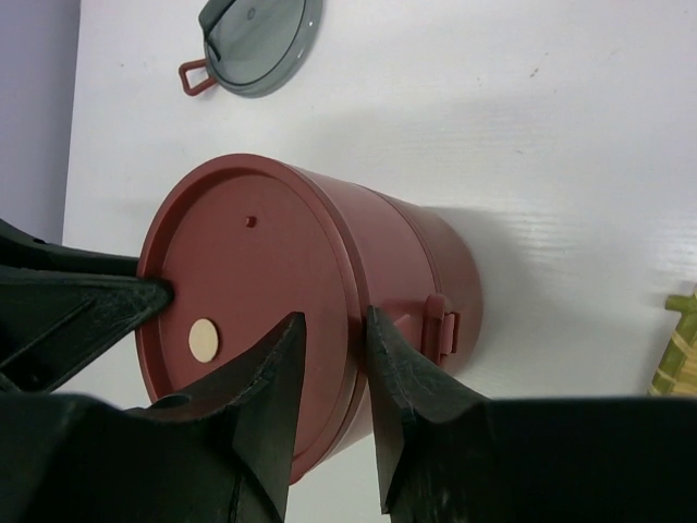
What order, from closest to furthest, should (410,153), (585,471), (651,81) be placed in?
(585,471) → (651,81) → (410,153)

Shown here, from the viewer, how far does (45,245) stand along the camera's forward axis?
23.8 cm

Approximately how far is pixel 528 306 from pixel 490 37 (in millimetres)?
182

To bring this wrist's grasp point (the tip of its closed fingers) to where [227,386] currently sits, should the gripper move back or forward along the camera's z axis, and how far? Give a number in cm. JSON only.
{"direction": "back", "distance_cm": 6.6}

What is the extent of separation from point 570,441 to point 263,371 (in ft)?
0.230

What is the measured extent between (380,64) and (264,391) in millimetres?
317

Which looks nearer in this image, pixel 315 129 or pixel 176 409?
pixel 176 409

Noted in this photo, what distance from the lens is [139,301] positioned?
8.74 inches

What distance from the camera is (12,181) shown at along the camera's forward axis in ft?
1.971

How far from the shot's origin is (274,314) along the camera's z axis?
188mm

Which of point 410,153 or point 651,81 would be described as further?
point 410,153

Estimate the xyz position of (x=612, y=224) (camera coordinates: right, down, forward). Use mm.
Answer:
(153, -23, 249)

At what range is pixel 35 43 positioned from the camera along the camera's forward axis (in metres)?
0.594

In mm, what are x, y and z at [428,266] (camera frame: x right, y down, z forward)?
(38, 1, 208)

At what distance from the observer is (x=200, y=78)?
0.455 meters

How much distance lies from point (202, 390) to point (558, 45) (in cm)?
29.0

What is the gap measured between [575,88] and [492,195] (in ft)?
0.260

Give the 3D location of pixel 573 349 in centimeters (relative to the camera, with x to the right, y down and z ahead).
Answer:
(13.6, 5.1, 26.1)

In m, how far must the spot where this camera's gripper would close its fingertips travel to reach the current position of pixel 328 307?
0.020

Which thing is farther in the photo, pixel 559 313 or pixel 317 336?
pixel 559 313

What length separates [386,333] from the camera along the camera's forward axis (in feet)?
0.385

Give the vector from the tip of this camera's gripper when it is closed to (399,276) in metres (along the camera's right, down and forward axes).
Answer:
(0.026, -0.014, 0.033)

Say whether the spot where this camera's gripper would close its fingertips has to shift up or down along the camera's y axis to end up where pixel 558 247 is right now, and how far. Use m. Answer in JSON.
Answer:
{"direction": "up", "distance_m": 0.030}

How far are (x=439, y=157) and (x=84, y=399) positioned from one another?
30.3 cm

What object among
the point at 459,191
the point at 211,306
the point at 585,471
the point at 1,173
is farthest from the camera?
the point at 1,173

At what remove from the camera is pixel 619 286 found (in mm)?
247

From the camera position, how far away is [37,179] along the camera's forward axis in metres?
0.623
